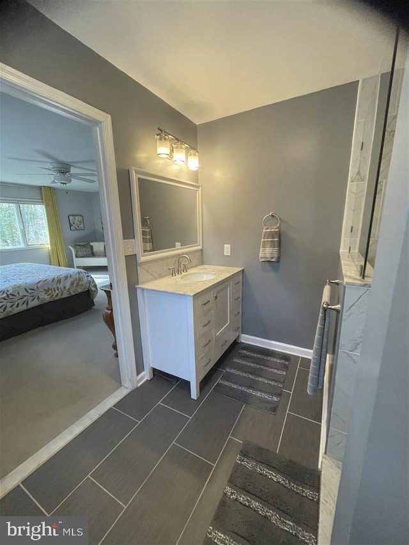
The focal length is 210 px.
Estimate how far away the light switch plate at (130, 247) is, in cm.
170.1
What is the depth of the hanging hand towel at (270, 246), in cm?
209.2
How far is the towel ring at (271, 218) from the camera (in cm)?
210.9
